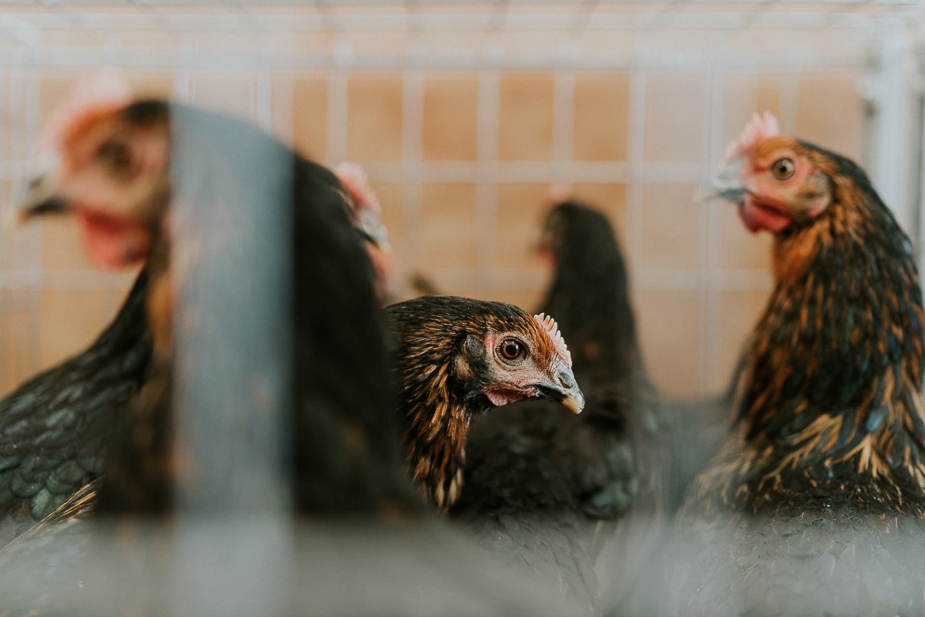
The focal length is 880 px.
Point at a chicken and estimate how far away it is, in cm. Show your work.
Position in the image: (142, 225)
Endpoints: (98, 77), (368, 510)
Size in pixels = sqrt((368 - 98)^2 + (510 - 77)^2) = 510 px
Physical size ≈ 22.0 cm
Distance from the camera = focal length * physical size / size in pixels = 880 * 22.0 / 510 = 38.0 cm
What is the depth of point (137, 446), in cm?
37.4
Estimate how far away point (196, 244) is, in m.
0.366
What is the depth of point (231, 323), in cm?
36.2
